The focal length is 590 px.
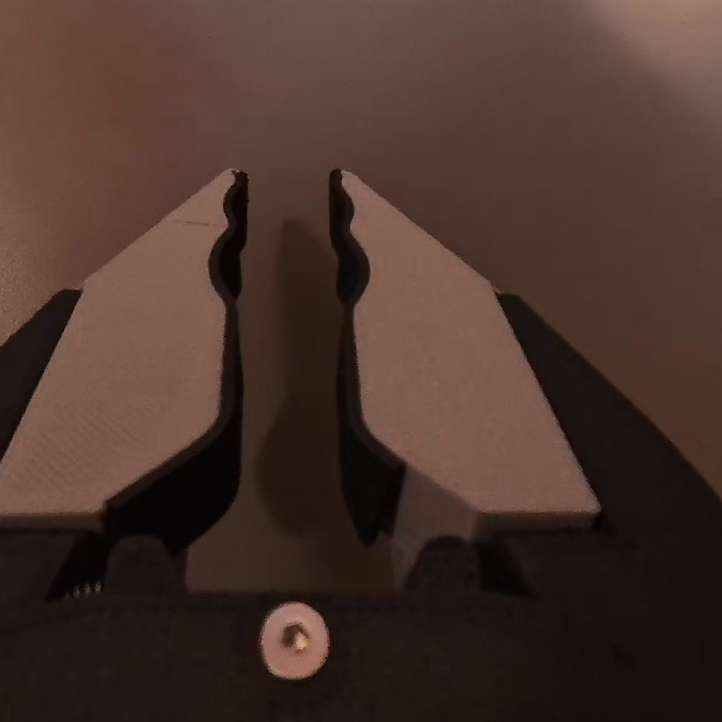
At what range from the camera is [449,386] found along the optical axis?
0.273 ft

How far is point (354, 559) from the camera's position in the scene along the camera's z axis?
162mm

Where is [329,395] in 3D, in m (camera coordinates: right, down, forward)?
(-0.009, 0.007, 0.164)

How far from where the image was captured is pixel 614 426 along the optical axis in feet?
0.266

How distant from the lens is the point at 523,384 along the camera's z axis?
0.084m

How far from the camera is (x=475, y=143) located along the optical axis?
18.0 centimetres

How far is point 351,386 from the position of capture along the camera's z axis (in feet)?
0.267

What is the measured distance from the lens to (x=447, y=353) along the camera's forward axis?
0.088 m

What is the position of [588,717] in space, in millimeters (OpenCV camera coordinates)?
(17, 26, 55)

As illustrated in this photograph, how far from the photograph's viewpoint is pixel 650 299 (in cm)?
18.4

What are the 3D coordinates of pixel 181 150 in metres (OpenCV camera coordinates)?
(-0.054, -0.063, 0.163)

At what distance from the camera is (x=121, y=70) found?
0.162m
